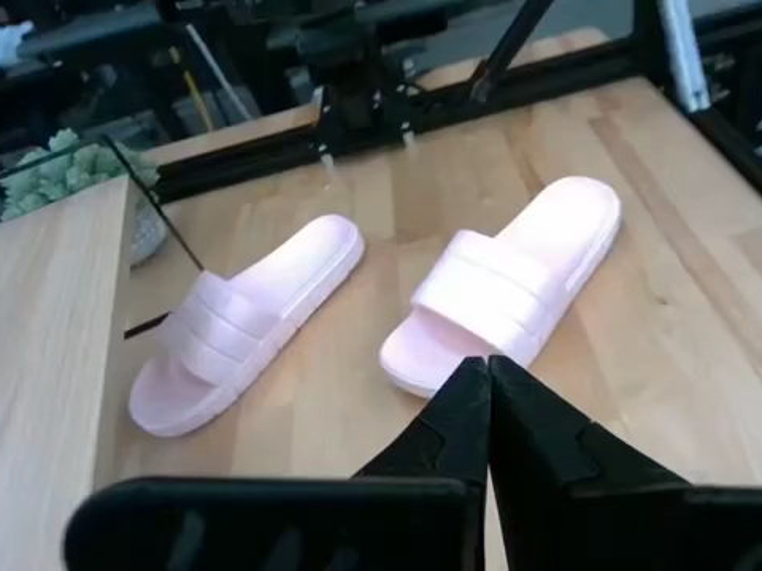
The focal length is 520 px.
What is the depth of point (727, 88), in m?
0.648
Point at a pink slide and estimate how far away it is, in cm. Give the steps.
Pixel: (496, 292)
Edge pixels: (448, 248), (556, 322)
Size in the image = sqrt((556 - 448)^2 + (322 - 248)^2) = 131 px
Physical size: about 9.8 cm
Distance = focal length * physical size / size in the image = 520 * 9.8 / 131 = 38.9 cm
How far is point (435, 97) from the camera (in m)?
0.665
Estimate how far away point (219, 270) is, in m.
0.554
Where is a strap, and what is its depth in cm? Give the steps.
Pixel: (210, 333)
Edge pixels: (185, 365), (242, 295)
Size in the image = sqrt((242 - 185)^2 + (365 - 295)^2) = 90 px
Physical size: about 6.9 cm
Distance = focal length * physical size / size in the image = 520 * 6.9 / 90 = 39.9 cm
